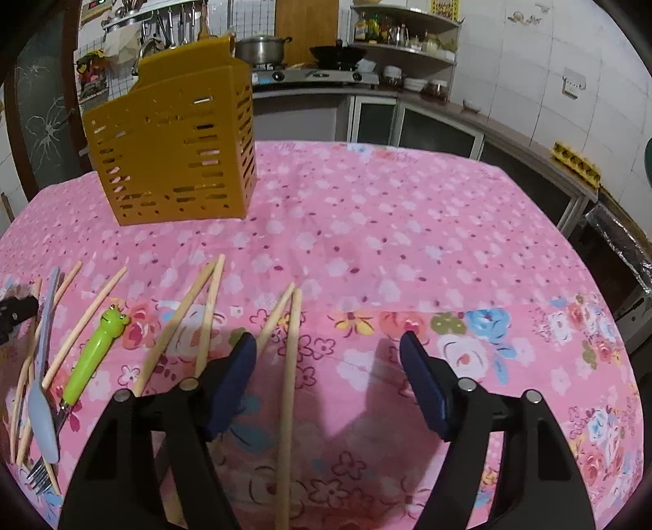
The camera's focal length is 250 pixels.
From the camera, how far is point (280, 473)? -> It's about 84 millimeters away.
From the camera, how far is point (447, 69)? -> It's about 1164 millimeters away.
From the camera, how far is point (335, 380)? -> It's about 121 millimeters away.
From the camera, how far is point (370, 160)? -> It's about 307 millimeters away.
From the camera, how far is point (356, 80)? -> It's about 993 millimeters away.
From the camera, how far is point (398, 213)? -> It's about 225 millimeters away.
